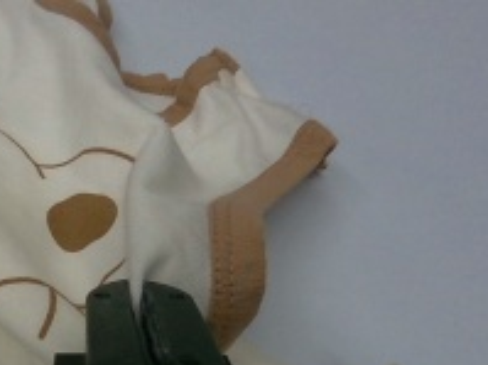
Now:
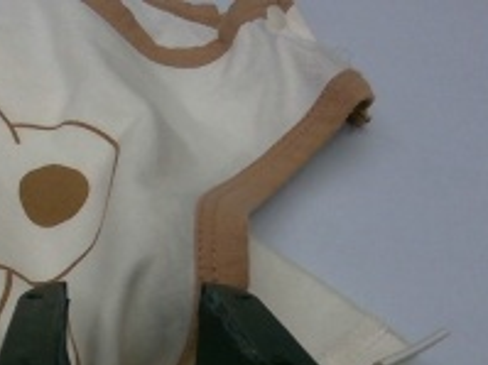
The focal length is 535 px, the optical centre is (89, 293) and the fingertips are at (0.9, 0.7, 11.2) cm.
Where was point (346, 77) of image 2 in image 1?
[311, 125]
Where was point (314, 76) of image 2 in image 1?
[282, 125]
